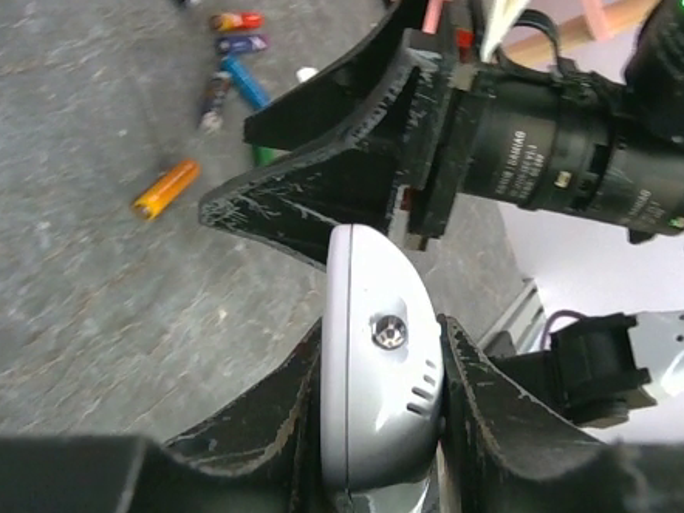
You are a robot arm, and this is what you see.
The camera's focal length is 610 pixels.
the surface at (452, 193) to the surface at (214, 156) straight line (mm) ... 149
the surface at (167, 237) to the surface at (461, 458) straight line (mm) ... 232
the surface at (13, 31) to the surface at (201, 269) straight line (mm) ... 126
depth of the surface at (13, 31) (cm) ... 25.1
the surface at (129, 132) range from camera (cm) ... 28.8
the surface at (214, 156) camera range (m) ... 0.334
